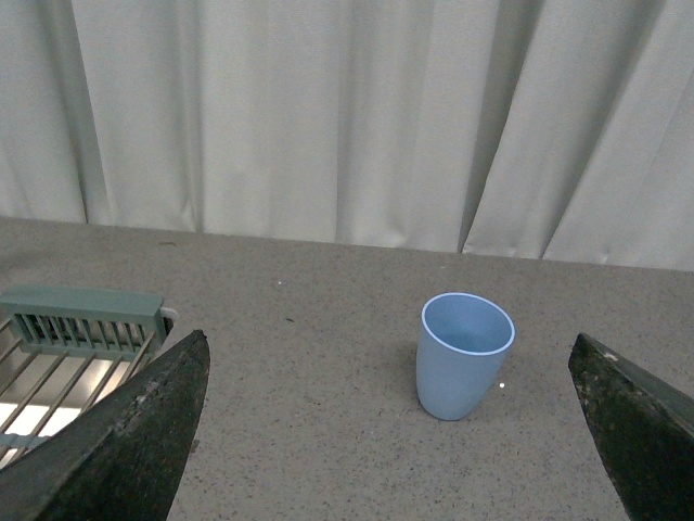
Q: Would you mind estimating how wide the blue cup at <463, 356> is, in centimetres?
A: 7.2 centimetres
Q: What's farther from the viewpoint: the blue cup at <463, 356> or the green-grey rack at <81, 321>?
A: The green-grey rack
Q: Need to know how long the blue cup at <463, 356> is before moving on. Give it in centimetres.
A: 11.8 centimetres
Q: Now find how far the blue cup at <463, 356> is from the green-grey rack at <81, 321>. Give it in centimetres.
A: 42.7 centimetres
